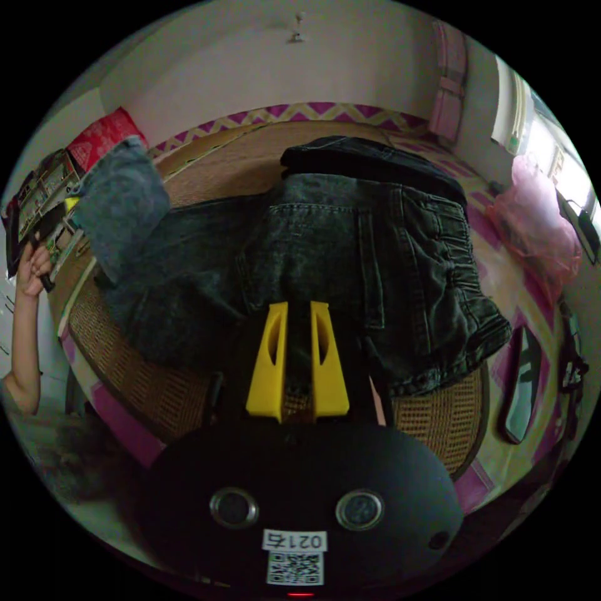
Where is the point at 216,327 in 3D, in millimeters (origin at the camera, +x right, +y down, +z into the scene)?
(-102, 27, 198)

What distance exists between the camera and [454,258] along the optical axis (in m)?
0.158

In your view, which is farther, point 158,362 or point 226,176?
point 226,176

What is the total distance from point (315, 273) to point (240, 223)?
8.88 inches

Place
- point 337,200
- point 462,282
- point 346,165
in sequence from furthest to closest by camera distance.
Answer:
point 346,165 > point 337,200 > point 462,282

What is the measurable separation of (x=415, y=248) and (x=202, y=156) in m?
1.134

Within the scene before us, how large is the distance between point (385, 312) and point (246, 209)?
0.334m

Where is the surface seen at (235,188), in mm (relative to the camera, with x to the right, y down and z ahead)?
(-181, -314, 410)

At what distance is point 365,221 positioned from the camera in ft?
0.647

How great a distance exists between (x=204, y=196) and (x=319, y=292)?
1.563ft

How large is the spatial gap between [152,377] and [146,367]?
2.1cm

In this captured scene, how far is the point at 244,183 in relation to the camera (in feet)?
1.397

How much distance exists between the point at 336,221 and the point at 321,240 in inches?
1.31

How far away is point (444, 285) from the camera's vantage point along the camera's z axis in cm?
15.1

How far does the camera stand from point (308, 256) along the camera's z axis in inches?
7.51

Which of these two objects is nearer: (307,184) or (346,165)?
(307,184)

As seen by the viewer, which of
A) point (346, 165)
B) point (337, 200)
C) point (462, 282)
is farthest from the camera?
point (346, 165)

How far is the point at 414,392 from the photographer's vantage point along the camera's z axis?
0.135m

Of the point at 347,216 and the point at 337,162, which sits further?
the point at 337,162

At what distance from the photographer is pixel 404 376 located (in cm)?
14.2

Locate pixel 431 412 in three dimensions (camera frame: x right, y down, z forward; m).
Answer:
(0.131, 0.110, 0.134)

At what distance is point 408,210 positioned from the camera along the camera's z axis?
0.591 feet

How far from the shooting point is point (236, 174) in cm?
47.1
